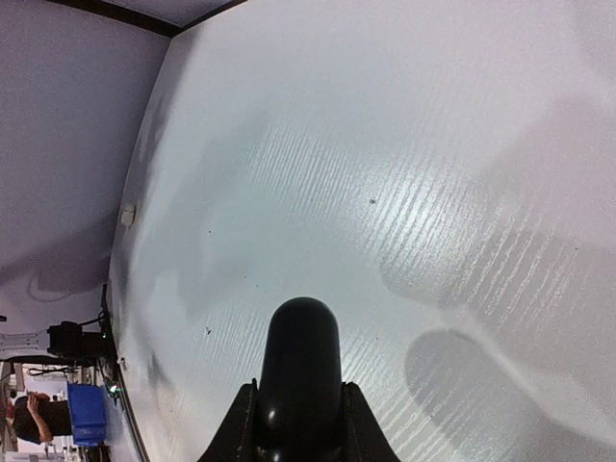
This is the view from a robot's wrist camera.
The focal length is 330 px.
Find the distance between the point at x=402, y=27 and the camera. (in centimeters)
15.6cm
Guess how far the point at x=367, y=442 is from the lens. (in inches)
2.4in
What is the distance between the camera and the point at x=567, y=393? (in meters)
0.081m
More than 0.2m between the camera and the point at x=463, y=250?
nope
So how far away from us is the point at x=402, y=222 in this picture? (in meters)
0.148m
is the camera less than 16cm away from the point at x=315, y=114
nope
